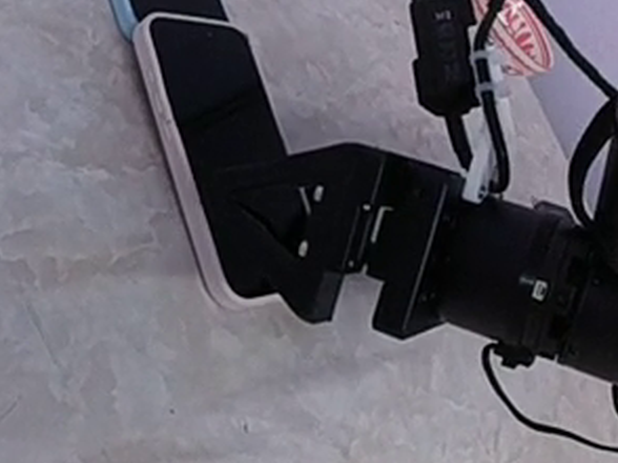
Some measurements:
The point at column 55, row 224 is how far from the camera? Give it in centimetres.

28.6 centimetres

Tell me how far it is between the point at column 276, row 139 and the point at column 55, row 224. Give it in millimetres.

143 millimetres

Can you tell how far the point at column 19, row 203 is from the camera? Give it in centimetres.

27.7 centimetres

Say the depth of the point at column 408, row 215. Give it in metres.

0.276 metres

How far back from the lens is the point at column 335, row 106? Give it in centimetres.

47.5 centimetres

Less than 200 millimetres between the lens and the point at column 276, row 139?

no

